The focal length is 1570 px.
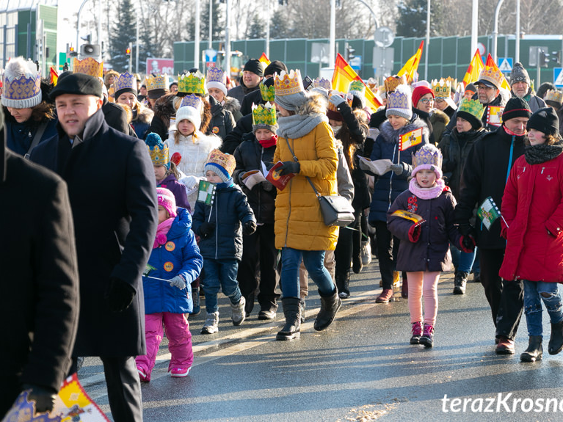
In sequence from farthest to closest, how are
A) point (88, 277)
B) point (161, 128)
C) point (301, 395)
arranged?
point (161, 128)
point (301, 395)
point (88, 277)

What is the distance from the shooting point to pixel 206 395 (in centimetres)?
993

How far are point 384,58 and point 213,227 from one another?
36.0 m

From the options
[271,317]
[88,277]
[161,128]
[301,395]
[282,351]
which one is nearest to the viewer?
[88,277]

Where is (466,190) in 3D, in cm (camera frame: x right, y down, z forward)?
(148, -16, 1257)

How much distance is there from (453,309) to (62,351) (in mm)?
10098

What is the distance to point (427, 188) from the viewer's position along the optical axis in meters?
13.1

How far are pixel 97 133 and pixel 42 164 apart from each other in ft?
1.13

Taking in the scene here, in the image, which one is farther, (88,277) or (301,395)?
(301,395)

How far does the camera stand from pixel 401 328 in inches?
530

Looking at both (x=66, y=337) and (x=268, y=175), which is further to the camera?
(x=268, y=175)

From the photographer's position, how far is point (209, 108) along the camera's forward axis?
53.2 ft

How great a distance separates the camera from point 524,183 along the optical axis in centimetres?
1145

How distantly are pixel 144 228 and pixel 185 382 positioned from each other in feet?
11.7

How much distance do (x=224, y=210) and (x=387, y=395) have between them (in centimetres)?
392

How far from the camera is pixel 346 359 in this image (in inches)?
456

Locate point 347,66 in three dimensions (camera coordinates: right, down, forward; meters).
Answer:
(0.98, -2.14, 23.17)

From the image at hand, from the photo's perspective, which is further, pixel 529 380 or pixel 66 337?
pixel 529 380

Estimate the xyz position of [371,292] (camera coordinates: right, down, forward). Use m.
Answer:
(0.95, 0.86, 16.54)

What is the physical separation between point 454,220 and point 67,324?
7.60 metres

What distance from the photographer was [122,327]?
7172 mm

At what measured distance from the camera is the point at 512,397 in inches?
388

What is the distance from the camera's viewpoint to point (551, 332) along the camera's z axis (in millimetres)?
11799
